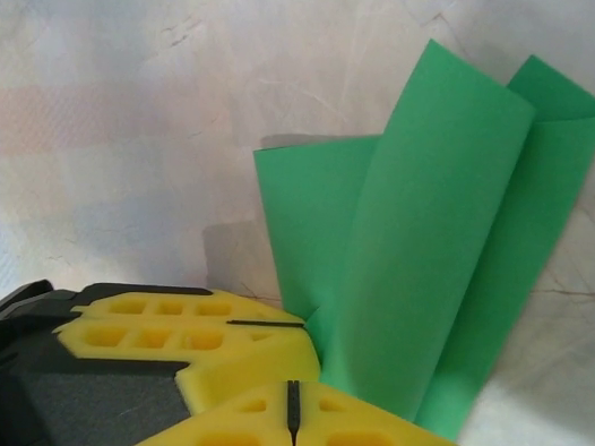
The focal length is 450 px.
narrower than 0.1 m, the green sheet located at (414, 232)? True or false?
true

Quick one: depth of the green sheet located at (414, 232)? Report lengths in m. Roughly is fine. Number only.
0.08

